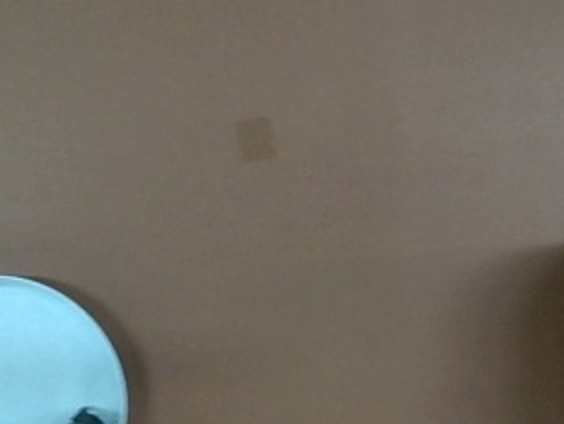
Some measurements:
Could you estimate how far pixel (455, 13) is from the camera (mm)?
About 565mm.
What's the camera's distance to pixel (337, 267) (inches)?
About 22.4in.
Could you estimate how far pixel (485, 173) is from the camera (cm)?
About 56.1cm.
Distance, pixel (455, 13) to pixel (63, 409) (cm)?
About 40.8cm.
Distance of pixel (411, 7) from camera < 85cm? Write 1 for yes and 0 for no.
1
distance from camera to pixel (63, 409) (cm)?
About 58.0cm.
